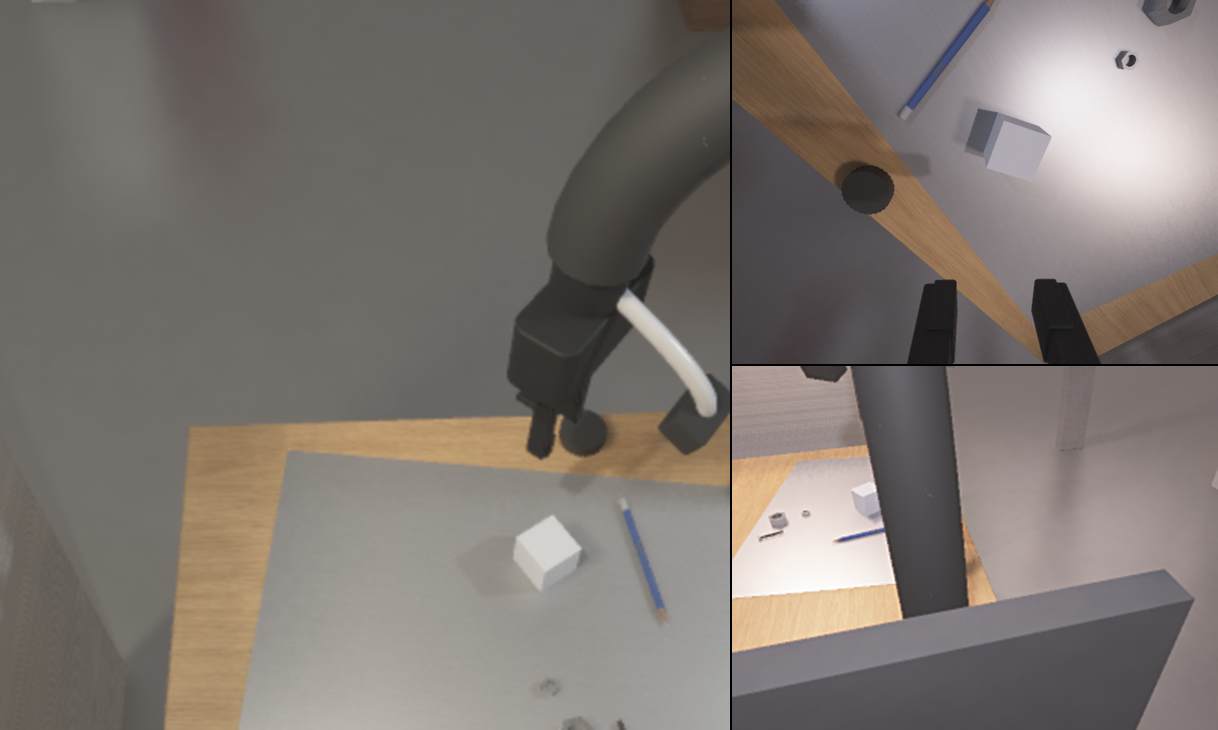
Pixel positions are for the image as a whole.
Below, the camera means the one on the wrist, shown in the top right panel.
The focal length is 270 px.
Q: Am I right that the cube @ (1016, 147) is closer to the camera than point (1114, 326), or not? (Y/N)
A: Y
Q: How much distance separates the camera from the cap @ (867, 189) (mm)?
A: 242 millimeters
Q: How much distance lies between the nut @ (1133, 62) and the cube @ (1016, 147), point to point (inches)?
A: 4.7 inches
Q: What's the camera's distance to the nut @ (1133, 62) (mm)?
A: 218 millimeters
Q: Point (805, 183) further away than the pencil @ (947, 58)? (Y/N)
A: Y
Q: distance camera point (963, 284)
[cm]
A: 31.0 centimeters
